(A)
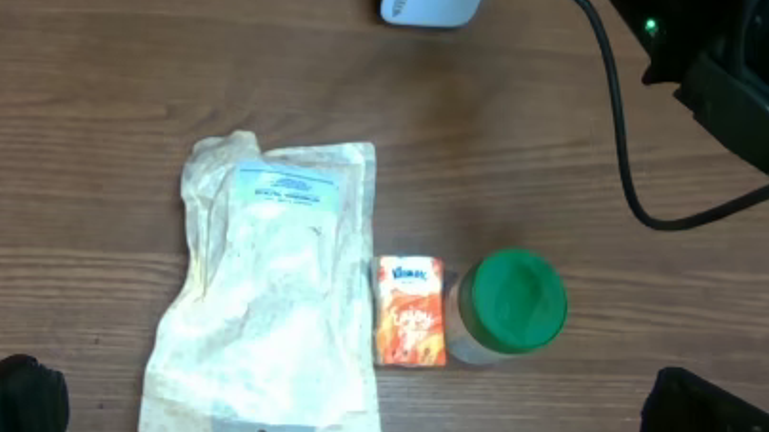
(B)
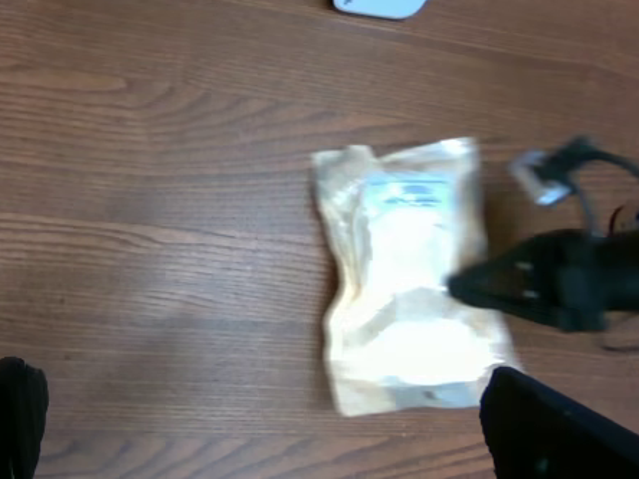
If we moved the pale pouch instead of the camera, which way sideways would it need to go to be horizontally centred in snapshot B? left
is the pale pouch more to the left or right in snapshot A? left
